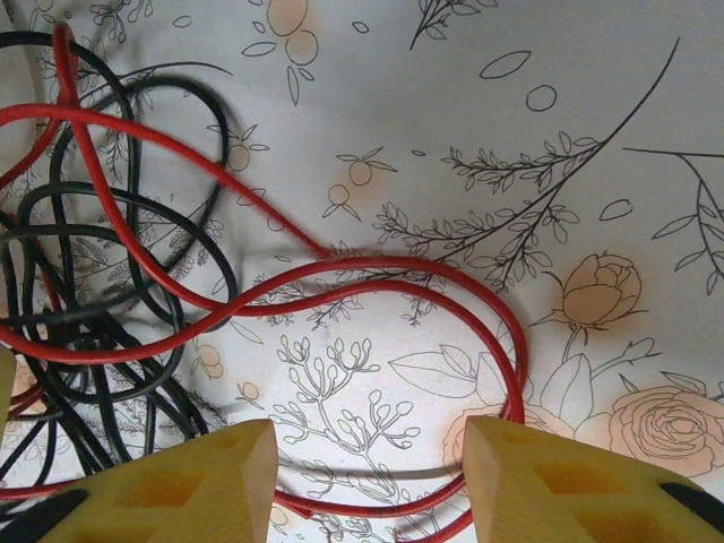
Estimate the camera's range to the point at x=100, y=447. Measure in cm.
18.6cm from the camera.
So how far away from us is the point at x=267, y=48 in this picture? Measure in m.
0.120m from the camera.
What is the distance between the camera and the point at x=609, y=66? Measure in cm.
Looks like 9.2cm.
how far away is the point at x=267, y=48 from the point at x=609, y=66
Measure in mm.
Approximately 85mm.
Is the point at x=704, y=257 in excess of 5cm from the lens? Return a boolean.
true
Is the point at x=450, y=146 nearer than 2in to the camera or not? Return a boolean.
false
